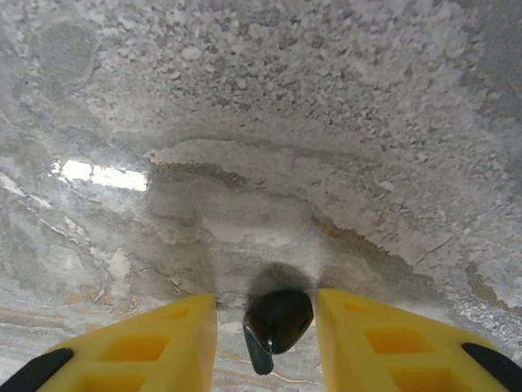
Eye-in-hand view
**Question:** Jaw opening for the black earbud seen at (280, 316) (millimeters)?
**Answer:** About 14mm.

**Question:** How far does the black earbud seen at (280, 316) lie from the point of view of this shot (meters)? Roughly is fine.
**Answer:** Approximately 0.09m.

